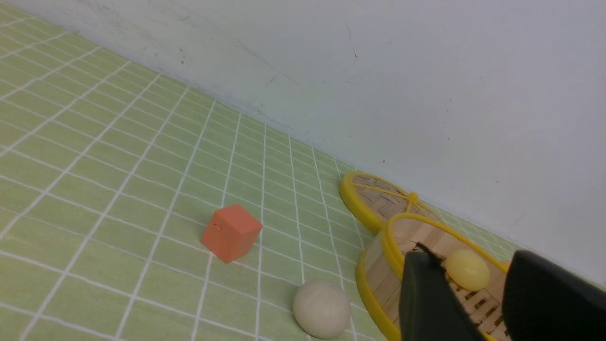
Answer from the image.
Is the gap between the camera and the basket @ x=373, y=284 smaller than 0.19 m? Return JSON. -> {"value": false}
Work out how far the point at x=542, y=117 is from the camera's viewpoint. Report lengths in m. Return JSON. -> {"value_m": 0.840}
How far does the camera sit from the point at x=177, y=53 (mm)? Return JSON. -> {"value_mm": 725}
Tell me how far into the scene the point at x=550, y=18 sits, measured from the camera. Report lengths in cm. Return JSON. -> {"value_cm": 74.6}
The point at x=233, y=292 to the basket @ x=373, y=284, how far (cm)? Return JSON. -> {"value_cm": 15.8}
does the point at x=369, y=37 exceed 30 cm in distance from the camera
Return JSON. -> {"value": true}
